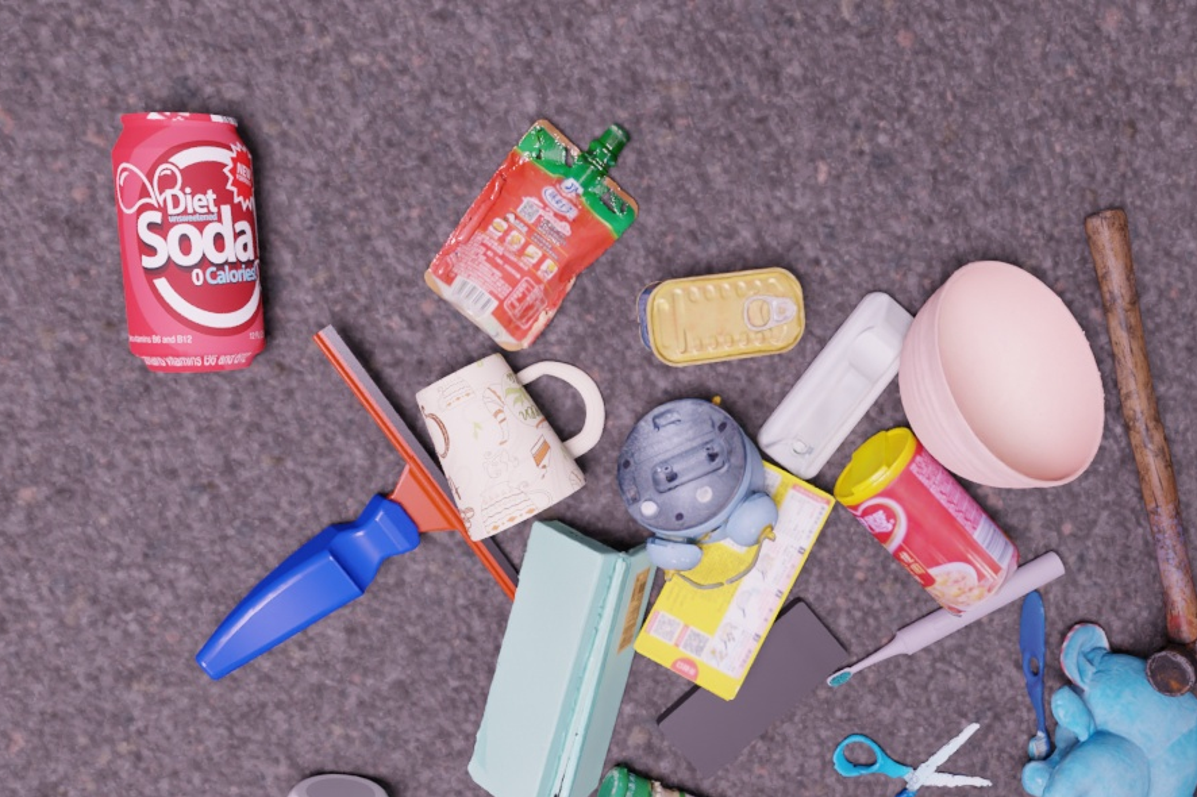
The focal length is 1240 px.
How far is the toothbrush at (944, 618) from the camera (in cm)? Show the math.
Edges: (826, 682), (1061, 560)
True span across the line of sight ≈ 18.9 cm
Span in the image = √((1061 − 826)² + (682 − 560)²) = 265 px
Depth = focal length × true span ÷ span in the image = 1240 × 18.9 ÷ 265 = 88.4 cm
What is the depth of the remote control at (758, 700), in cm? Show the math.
Edges: (678, 751), (826, 624)
True span across the line of sight ≈ 13.7 cm
Span in the image = √((826 − 678)² + (751 − 624)²) = 195 px
Depth = focal length × true span ÷ span in the image = 1240 × 13.7 ÷ 195 = 87.1 cm
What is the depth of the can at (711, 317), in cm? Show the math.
Edges: (640, 325), (804, 305)
True span across the line of sight ≈ 10.6 cm
Span in the image = √((804 − 640)² + (325 − 305)²) = 165 px
Depth = focal length × true span ÷ span in the image = 1240 × 10.6 ÷ 165 = 79.7 cm
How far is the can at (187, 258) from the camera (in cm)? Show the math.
Edges: (177, 111), (202, 372)
True span across the line of sight ≈ 15.3 cm
Span in the image = √((202 − 177)² + (372 − 111)²) = 262 px
Depth = focal length × true span ÷ span in the image = 1240 × 15.3 ÷ 262 = 72.4 cm
